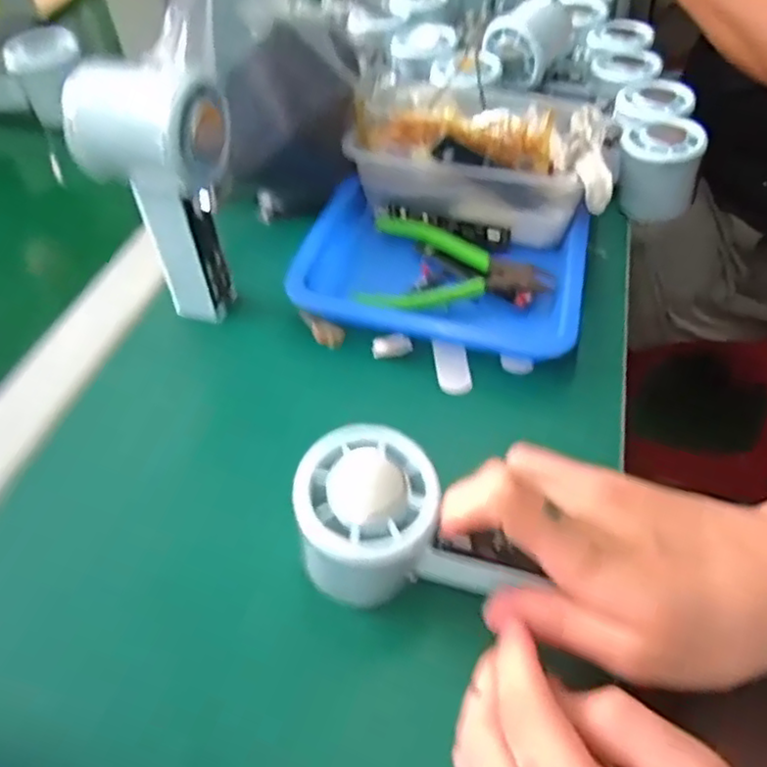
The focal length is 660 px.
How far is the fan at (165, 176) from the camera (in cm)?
35.8
